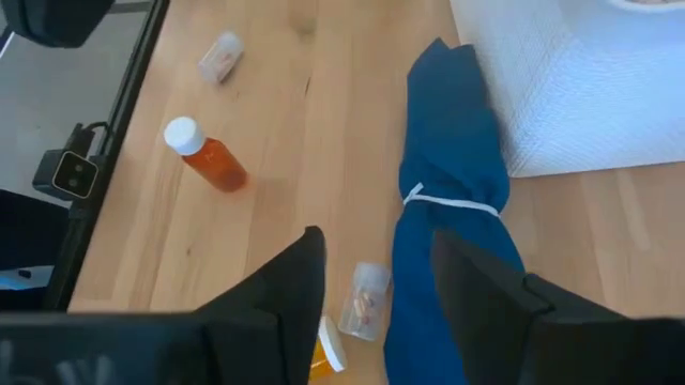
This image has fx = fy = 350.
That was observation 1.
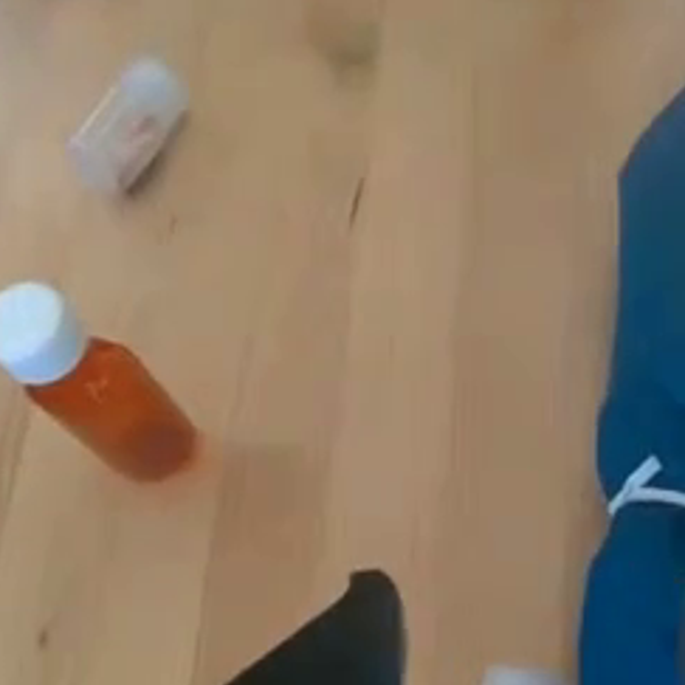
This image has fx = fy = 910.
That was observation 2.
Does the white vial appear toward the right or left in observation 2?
left

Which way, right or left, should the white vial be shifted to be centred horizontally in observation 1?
right

